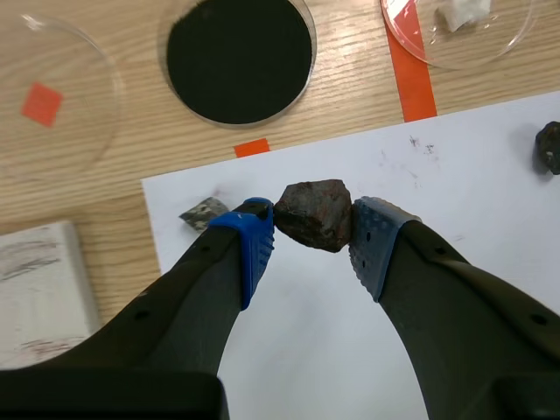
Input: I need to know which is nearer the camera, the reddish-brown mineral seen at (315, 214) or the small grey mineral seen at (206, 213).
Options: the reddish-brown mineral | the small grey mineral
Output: the reddish-brown mineral
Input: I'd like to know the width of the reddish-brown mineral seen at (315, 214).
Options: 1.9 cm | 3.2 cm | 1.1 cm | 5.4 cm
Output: 3.2 cm
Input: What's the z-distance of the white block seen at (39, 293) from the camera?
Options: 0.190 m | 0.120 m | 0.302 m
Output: 0.190 m
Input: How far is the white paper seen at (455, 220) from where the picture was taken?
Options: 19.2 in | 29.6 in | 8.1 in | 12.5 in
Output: 8.1 in
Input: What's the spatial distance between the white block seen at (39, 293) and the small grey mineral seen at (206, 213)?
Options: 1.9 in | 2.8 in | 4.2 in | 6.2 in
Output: 4.2 in
